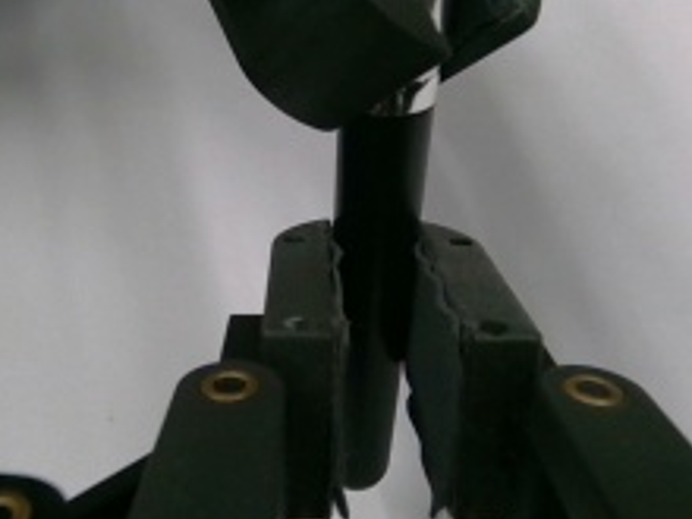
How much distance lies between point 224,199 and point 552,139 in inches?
3.65

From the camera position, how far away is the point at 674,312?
173mm

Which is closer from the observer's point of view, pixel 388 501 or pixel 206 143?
pixel 388 501

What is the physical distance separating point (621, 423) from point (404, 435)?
97 mm

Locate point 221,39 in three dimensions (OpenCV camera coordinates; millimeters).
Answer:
(-39, -68, 207)

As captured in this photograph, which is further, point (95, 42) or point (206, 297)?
point (95, 42)

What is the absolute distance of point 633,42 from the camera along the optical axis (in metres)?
0.212

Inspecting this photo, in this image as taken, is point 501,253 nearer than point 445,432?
No

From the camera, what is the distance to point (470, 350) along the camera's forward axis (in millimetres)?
72

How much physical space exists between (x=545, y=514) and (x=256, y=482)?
3.2 centimetres

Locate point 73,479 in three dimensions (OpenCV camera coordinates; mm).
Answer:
(-60, 48, 149)

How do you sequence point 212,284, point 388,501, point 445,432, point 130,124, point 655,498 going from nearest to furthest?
point 655,498 → point 445,432 → point 388,501 → point 212,284 → point 130,124

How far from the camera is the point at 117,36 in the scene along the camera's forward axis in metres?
0.206

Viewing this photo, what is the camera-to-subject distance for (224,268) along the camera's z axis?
0.569ft

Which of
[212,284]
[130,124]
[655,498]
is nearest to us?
[655,498]

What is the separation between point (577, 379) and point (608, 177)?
135 mm

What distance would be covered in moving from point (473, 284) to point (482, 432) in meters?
0.017

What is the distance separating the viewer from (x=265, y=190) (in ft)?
0.602

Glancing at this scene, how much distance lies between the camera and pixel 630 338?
0.556 feet

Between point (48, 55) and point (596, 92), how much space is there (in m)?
0.165

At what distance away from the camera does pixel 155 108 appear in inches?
7.65

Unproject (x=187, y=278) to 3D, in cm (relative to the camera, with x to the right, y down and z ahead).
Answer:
(-4.1, 0.5, 17.2)

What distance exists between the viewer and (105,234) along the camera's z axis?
0.577 feet
